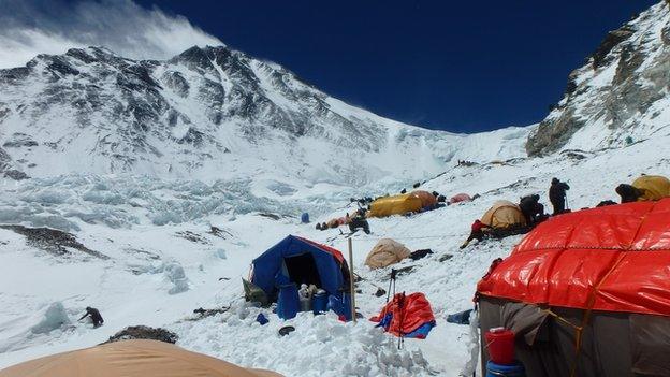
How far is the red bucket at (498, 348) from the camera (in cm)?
475.8
